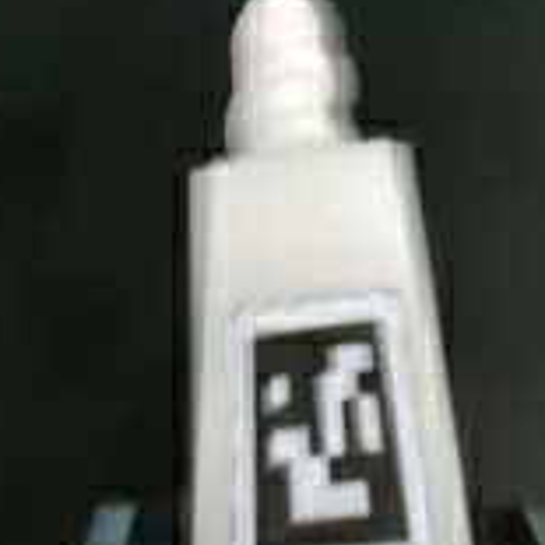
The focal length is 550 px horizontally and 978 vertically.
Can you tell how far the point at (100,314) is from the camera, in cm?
12.8 centimetres.
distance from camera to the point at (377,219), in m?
0.086 metres.
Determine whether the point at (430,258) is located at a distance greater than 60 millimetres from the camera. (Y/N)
Y.
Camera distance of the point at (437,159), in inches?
5.6 inches.
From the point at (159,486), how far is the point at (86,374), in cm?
2.4 centimetres.
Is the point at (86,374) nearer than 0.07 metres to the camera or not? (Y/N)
N.
